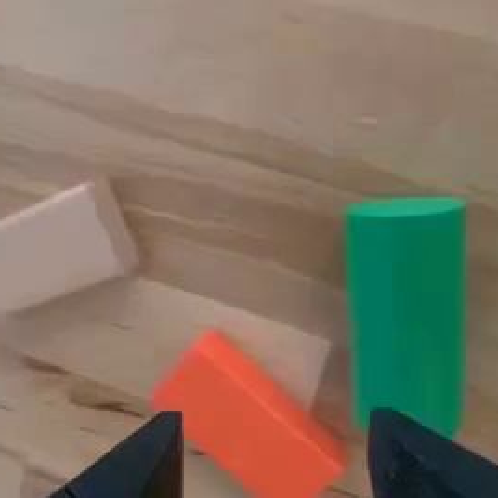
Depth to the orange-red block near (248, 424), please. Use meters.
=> around 0.188 meters
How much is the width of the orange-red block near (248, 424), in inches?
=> around 1.2 inches
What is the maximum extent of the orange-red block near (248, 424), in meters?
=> around 0.058 meters
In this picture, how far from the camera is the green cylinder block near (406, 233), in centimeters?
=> around 14.5 centimeters
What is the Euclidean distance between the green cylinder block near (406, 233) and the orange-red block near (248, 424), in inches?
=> around 3.0 inches
